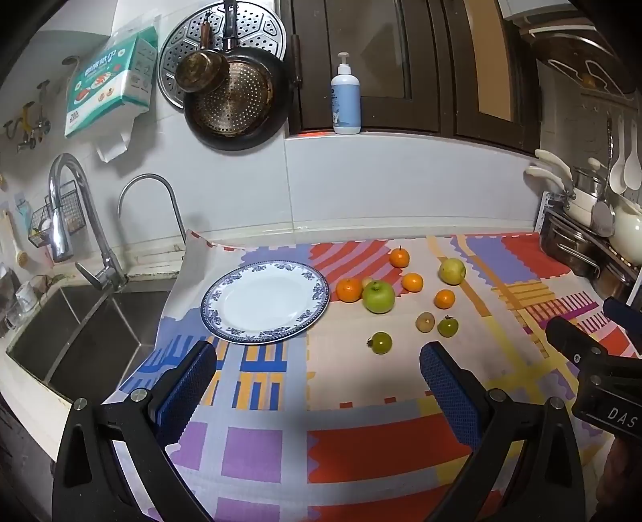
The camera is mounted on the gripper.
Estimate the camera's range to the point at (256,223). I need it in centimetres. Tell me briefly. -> I'd estimate 54 cm.
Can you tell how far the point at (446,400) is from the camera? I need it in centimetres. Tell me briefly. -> Approximately 8 cm.
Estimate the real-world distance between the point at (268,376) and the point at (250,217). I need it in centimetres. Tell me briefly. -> Around 37 cm, point to point.
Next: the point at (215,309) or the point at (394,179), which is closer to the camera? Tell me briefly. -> The point at (215,309) is closest.
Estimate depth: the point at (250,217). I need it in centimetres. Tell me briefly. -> 54 cm, roughly.
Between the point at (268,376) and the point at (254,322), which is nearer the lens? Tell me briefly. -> The point at (268,376) is closer.
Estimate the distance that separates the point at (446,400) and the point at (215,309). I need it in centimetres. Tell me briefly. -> Somewhere around 38 cm.
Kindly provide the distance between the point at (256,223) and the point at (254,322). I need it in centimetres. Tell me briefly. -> That's roughly 26 cm.
